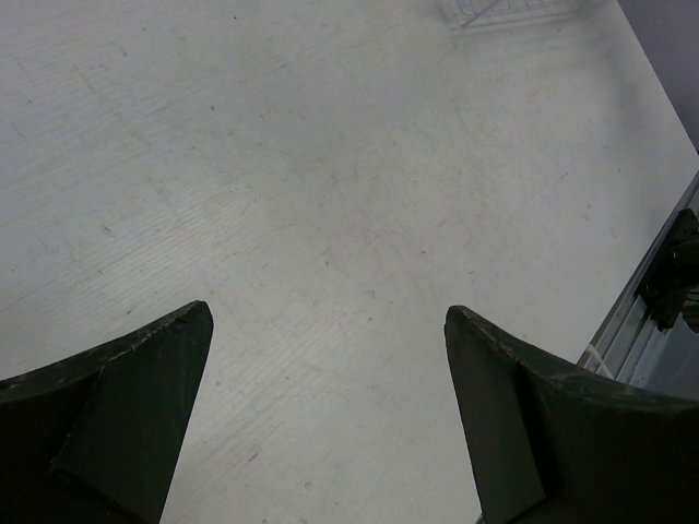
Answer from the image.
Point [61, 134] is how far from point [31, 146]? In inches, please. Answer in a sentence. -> The vector from point [31, 146] to point [61, 134] has a length of 0.7 inches.
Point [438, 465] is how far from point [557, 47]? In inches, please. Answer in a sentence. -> The vector from point [557, 47] to point [438, 465] has a length of 20.4 inches.
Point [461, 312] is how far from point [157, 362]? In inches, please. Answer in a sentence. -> The vector from point [157, 362] to point [461, 312] has a length of 3.5 inches.
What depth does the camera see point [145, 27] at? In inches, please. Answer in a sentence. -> Point [145, 27] sits 11.5 inches from the camera.
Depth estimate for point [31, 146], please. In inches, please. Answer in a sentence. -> From where the picture was taken, point [31, 146] is about 9.7 inches away.
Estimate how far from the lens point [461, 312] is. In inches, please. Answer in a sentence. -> In camera coordinates, point [461, 312] has a depth of 5.2 inches.
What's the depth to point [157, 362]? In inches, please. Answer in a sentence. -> The scene depth at point [157, 362] is 4.3 inches.
